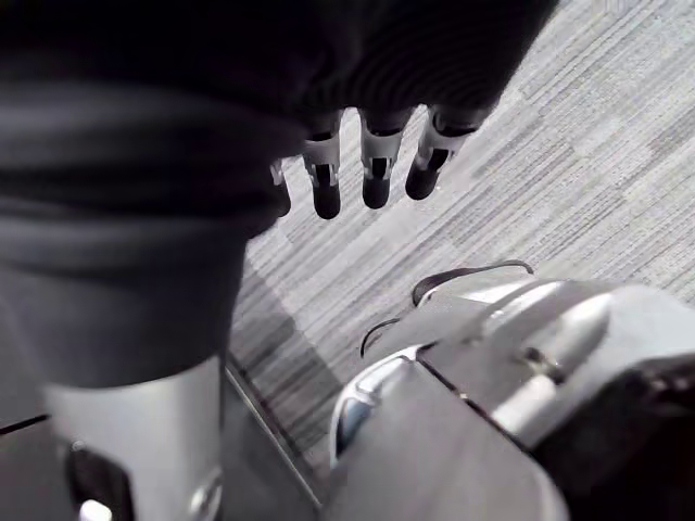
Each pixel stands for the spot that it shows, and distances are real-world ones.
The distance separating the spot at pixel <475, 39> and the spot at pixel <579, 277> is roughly 64.2 cm.
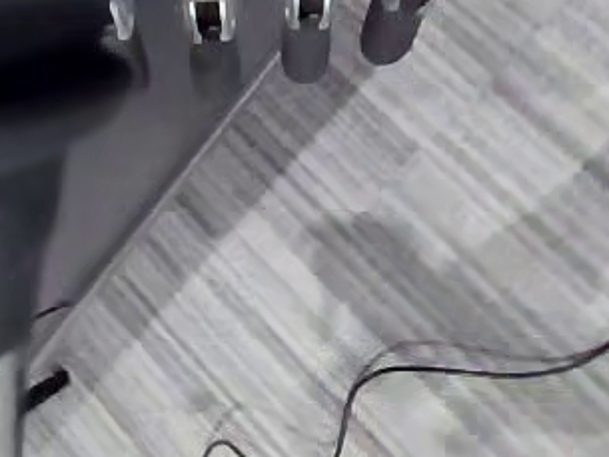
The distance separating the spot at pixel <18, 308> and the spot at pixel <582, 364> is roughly 68.1 cm.
